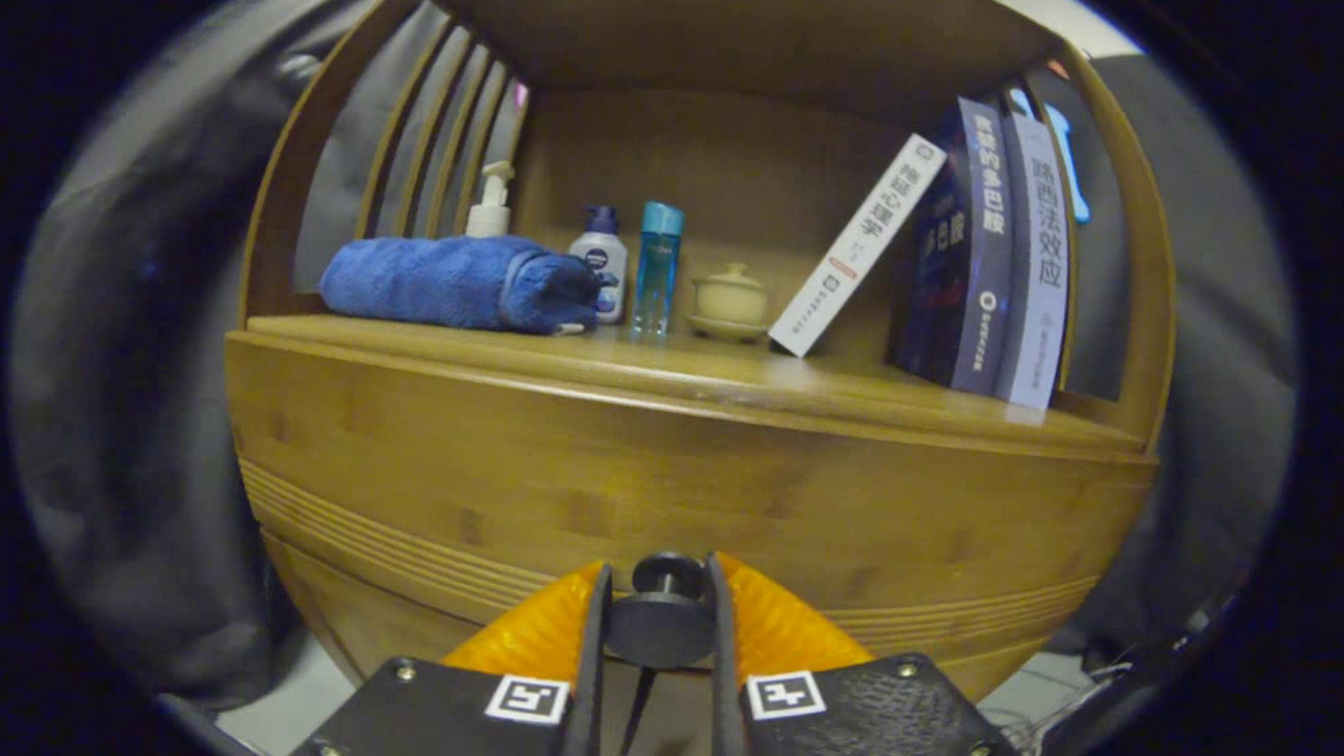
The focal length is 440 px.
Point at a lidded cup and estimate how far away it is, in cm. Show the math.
Location: (731, 301)
Endpoints: (694, 298), (768, 305)
Span in the image = √((768 − 694)² + (305 − 298)²) = 74 px
Actual span ≈ 6.6 cm
Distance from the camera = focal length × actual span ÷ span in the image = 440 × 6.6 ÷ 74 = 39.2 cm
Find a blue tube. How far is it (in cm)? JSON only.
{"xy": [657, 262], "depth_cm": 39.1}
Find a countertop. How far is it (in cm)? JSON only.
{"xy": [735, 381], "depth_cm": 15.7}
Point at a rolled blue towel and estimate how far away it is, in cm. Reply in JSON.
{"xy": [459, 281], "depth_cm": 20.6}
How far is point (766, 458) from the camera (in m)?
0.147
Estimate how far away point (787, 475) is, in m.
0.148
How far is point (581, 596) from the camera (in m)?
0.116
